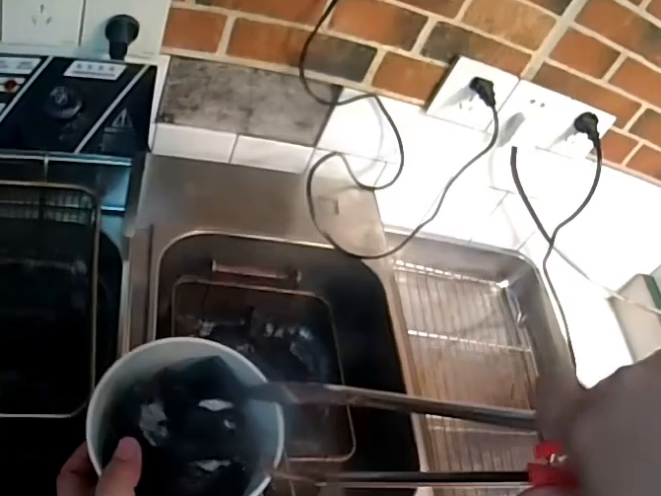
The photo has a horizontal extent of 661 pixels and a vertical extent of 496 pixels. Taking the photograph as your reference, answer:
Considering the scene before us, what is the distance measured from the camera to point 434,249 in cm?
94.9

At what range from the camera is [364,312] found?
0.683 m

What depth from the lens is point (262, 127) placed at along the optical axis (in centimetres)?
74.0

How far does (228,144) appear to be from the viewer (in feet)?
2.440

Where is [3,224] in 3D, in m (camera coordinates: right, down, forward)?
(-0.329, -0.037, 0.554)

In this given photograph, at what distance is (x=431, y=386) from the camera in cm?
84.2

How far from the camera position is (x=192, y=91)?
681mm

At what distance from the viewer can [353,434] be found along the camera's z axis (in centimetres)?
57.2

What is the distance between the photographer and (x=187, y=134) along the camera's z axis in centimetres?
72.5

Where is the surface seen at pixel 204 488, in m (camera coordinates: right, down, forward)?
(-0.082, 0.153, 0.362)

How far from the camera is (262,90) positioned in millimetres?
694

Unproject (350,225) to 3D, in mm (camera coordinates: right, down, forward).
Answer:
(24, -28, 729)
